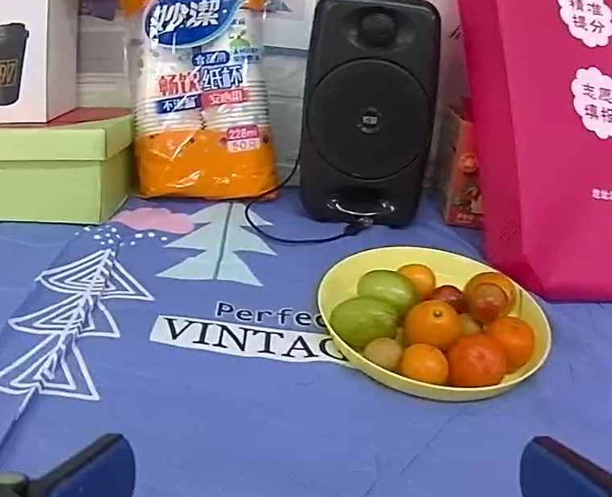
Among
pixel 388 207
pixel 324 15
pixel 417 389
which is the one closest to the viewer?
pixel 417 389

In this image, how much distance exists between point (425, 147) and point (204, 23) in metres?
0.26

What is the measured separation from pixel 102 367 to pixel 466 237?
0.38m

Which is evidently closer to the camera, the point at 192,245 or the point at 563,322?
the point at 563,322

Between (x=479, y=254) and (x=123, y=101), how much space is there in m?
0.44

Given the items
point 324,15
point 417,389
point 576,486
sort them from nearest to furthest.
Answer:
point 576,486, point 417,389, point 324,15

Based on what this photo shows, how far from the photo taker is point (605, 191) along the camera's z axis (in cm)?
51.9

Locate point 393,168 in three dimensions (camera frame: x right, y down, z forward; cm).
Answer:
(8.6, -8.0, 58.9)

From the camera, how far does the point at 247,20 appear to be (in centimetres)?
60.7

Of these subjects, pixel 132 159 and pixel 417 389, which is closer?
pixel 417 389

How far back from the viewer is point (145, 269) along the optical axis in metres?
0.51

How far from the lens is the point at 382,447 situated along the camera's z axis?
1.131 ft

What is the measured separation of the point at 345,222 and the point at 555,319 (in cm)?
23.5

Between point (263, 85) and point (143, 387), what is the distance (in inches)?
14.63

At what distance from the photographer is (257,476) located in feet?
1.03

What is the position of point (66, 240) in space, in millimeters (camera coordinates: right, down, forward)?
(-223, -10, 531)

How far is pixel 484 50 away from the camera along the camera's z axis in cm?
54.2

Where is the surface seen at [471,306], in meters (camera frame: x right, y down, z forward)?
(0.126, 0.044, 0.447)

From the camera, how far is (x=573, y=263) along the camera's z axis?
0.50m

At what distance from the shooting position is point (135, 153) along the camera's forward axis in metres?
0.62

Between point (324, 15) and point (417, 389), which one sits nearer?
point (417, 389)

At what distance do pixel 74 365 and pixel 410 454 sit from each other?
0.743 ft

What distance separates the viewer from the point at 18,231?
54.0 centimetres
